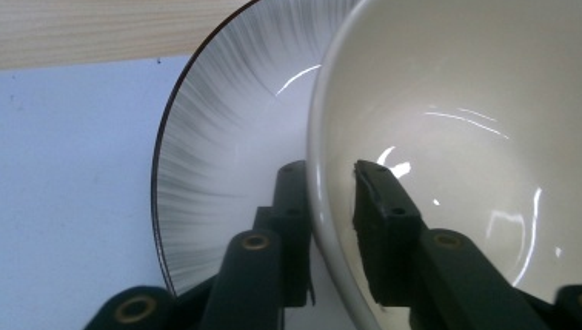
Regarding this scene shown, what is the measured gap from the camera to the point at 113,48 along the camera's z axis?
175 millimetres

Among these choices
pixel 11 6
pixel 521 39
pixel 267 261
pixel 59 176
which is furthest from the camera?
pixel 11 6

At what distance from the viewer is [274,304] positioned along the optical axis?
0.05m

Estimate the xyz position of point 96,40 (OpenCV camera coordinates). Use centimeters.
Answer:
(-10.1, -6.4, 17.5)

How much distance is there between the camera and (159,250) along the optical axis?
0.300 feet

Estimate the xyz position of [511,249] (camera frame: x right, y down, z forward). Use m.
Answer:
(0.078, 0.029, 0.114)

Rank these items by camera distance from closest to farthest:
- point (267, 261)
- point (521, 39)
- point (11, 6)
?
point (267, 261)
point (521, 39)
point (11, 6)

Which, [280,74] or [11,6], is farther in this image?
[11,6]

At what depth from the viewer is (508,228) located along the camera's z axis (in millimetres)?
117

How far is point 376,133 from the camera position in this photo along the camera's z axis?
123 mm

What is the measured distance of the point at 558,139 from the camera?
11.1 cm

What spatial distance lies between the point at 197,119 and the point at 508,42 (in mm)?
105

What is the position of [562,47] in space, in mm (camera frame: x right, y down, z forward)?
(82, -36, 99)

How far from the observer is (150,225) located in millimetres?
123

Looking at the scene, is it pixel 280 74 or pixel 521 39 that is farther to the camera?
pixel 280 74

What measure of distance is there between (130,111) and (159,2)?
0.09 meters

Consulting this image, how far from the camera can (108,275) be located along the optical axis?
0.380ft

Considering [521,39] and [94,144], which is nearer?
[521,39]

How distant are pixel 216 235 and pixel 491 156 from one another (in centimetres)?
10.7

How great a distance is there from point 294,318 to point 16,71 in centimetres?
14.7

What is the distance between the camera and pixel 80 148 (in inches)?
5.14

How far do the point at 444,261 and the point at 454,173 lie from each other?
80 millimetres
